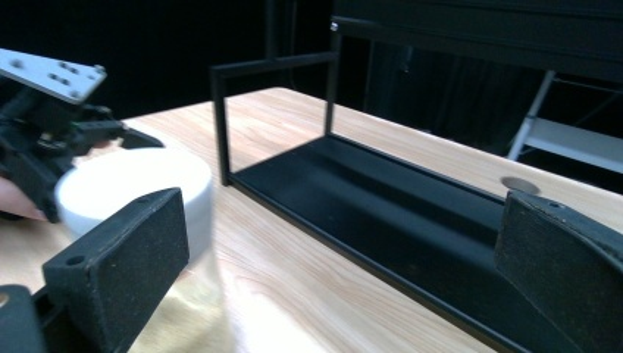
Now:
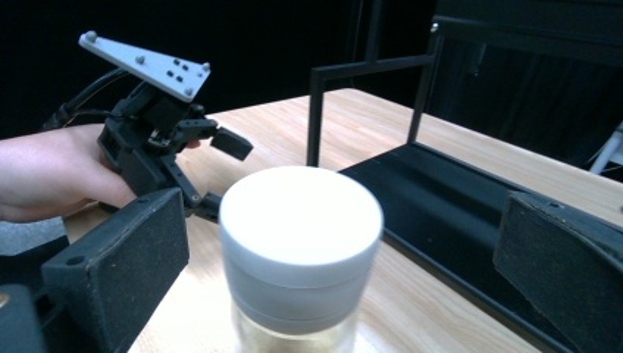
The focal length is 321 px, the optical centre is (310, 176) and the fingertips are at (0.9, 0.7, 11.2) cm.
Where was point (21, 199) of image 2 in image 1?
out of view
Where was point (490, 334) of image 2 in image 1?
[375, 292]
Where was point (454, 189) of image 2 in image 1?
[363, 172]
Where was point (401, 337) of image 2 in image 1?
[294, 302]
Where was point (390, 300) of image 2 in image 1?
[288, 273]
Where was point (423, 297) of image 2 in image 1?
[318, 267]
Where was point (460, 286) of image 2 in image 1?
[355, 256]
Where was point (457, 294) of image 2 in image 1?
[351, 263]
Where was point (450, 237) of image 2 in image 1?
[351, 214]
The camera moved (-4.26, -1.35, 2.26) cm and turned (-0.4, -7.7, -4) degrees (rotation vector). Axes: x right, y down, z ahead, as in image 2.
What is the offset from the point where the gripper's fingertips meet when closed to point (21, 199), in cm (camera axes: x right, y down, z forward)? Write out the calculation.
Match in image 1: out of view, so can't triangulate
Depth by eye ≈ 23.9 cm
Right of the camera ≈ -21.8 cm
Down from the camera ≈ 1.7 cm
Offset = (right, down, depth) - fingertips = (-21.8, 1.7, 23.9) - (0.9, 0.7, 11.2) = (-22.7, 1.0, 12.7) cm
Between the fingers? no
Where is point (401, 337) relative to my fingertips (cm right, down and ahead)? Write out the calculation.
Match in image 1: (294, 302)
Lens distortion: small
Corrected for the turn = (294, 302) rotated by (0.4, 7.7, 4) degrees = (328, 300)
Parallax in x = 328 - 401 = -73 px
Pixels from centre = 328 - 310 = 18 px
Depth = (focal length · move right - pixels from centre · move ahead) / parallax = (321 · (-4.26) - 18 · 2.26) / (-73) = (-1367.46 - 40.68) / (-73) = -1408.14 / (-73) = 19.3 cm
Right of the camera = (x - centre x) · depth / focal length = (401 - 310) · 19.3 / 321 = 5.5 cm
Down from the camera = (y - centre y) · depth / focal length = (337 - 176) · 19.3 / 321 = 9.7 cm
Offset = (right, down, depth) - fingertips = (5.5, 9.7, 19.3) - (0.9, 0.7, 11.2) = (4.6, 9.0, 8.1) cm
Between the fingers? no
